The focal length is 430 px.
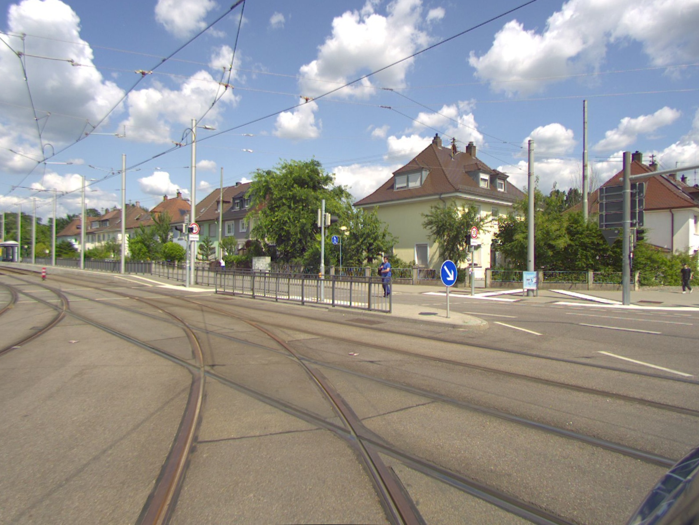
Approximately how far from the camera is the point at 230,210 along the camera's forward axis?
171 ft

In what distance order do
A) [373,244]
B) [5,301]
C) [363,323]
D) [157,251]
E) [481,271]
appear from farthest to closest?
[157,251] → [481,271] → [373,244] → [5,301] → [363,323]

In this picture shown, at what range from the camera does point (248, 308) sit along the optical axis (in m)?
12.8

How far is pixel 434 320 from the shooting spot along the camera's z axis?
9.87 meters

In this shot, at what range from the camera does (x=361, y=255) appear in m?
34.7

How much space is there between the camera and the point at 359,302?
575 inches

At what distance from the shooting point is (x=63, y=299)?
15205mm

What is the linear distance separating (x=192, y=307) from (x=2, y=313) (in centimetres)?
476

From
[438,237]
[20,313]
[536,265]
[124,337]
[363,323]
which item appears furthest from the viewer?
[438,237]

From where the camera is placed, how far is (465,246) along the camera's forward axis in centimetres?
2772

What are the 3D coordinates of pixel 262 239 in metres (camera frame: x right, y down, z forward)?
(-7.67, -1.95, 37.85)

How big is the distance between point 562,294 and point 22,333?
73.7ft

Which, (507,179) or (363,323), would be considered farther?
(507,179)

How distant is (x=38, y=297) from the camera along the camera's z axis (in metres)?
15.6

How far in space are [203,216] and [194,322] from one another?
160 feet

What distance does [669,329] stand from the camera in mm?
9258

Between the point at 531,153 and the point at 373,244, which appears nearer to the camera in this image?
the point at 531,153

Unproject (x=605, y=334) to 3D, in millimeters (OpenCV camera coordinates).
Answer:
(4972, 1352, 8674)

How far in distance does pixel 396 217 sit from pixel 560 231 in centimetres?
1215

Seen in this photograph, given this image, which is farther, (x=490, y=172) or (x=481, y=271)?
(x=490, y=172)

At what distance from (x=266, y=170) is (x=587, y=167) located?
2435 cm

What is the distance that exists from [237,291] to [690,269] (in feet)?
86.8

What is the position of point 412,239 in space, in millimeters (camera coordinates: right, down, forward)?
(4803, -1692, 33612)
